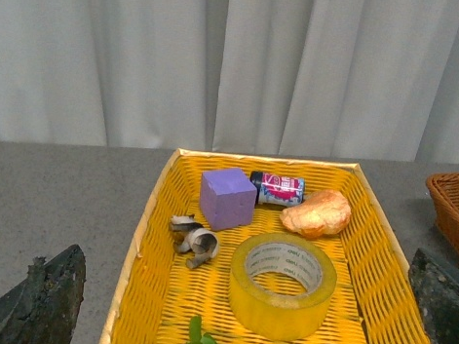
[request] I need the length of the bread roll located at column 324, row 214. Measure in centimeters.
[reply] roughly 8.7 centimeters
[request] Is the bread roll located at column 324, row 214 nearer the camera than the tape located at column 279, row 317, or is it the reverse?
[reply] the tape
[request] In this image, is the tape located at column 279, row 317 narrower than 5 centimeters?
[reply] no
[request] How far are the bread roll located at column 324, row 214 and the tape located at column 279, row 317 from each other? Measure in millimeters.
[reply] roughly 172 millimeters
